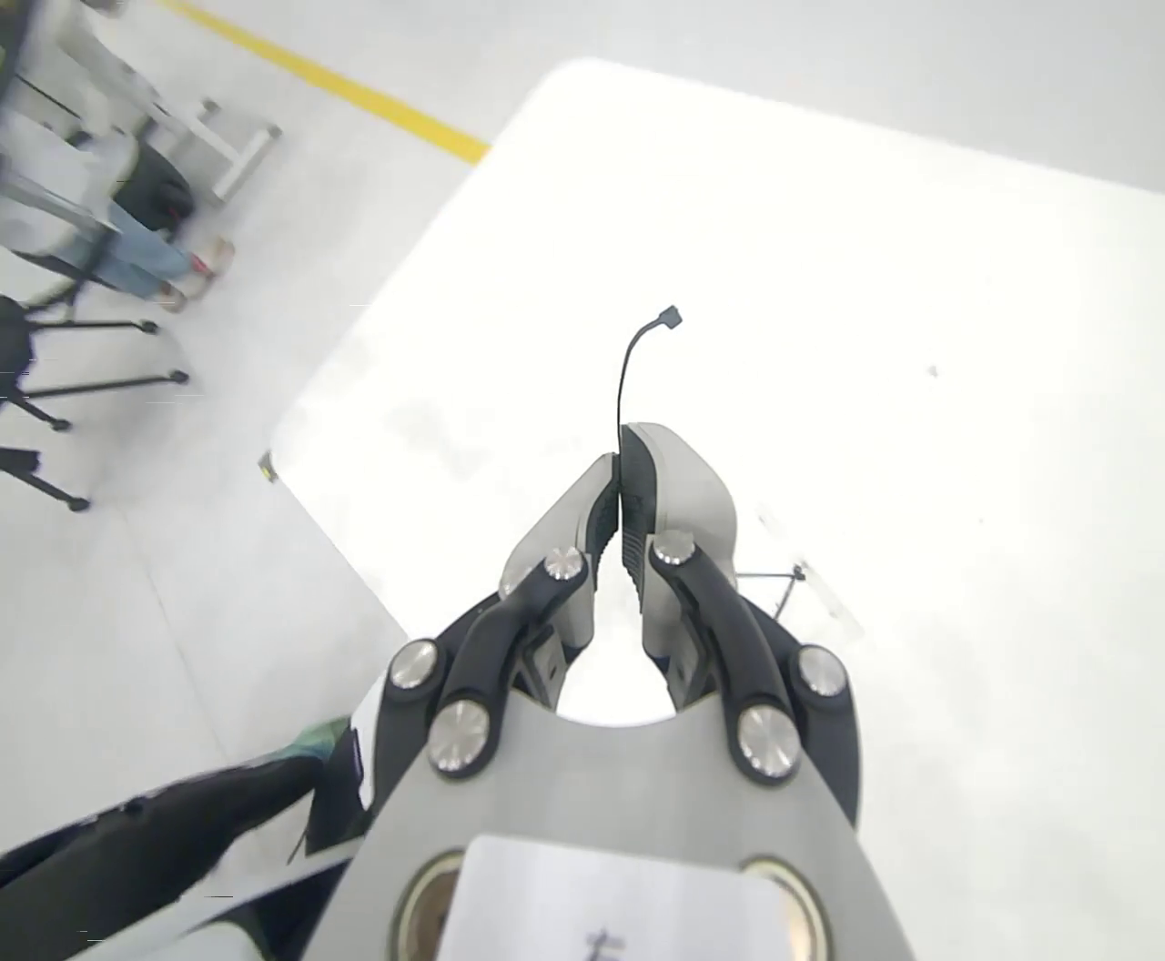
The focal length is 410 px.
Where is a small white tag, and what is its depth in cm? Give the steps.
Location: (528, 899)
Edge pixels: (454, 898), (781, 898)
Span in pixels = 781 − 454 = 327 px
Real span ≈ 3.7 cm
Distance from the camera = focal length × real span / span in pixels = 410 × 3.7 / 327 = 4.6 cm
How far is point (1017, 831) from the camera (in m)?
0.22
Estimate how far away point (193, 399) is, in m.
1.62
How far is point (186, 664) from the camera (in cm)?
130.0
